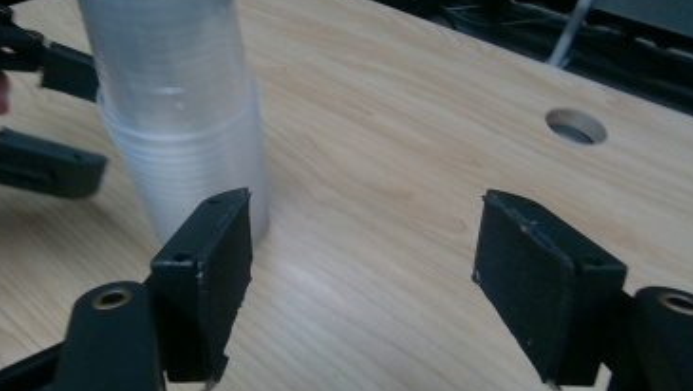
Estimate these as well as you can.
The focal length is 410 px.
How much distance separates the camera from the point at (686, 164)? Looks like 33.7 cm.
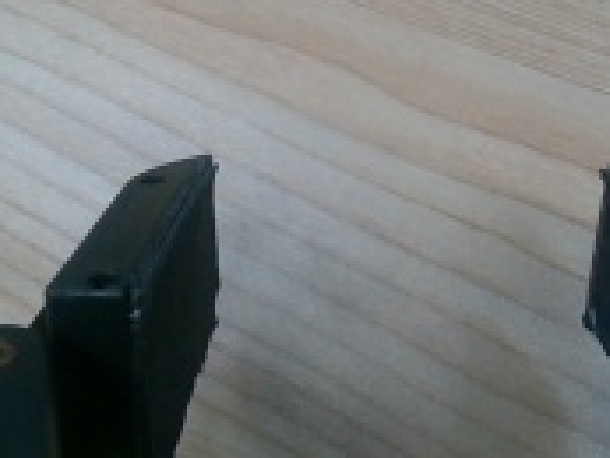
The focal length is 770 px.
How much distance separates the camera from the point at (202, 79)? Looks like 14.5 cm.
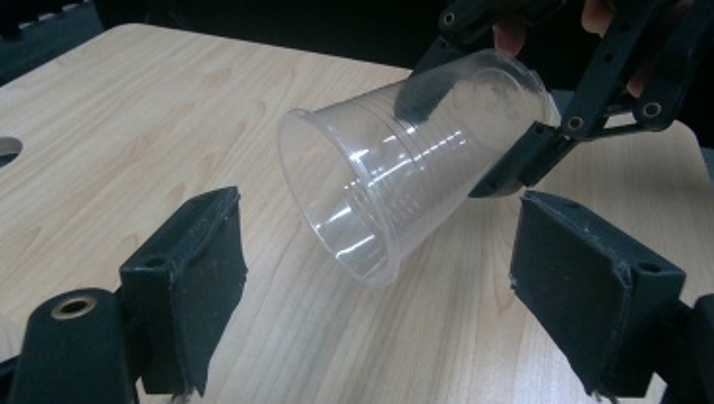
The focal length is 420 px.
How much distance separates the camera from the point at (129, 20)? Looks like 124.9 cm.
